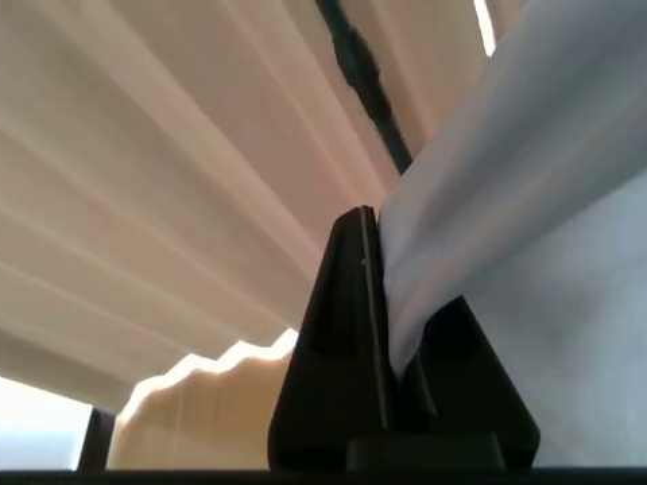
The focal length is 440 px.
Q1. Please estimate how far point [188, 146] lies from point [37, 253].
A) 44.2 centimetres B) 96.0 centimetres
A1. A) 44.2 centimetres

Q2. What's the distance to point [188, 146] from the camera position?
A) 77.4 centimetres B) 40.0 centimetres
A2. A) 77.4 centimetres

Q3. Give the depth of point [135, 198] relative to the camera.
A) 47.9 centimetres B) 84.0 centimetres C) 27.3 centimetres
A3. B) 84.0 centimetres

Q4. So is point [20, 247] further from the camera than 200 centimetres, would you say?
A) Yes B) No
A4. B) No

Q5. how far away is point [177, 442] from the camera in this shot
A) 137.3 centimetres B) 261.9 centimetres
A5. A) 137.3 centimetres

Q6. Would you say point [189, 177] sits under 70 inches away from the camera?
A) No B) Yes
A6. B) Yes

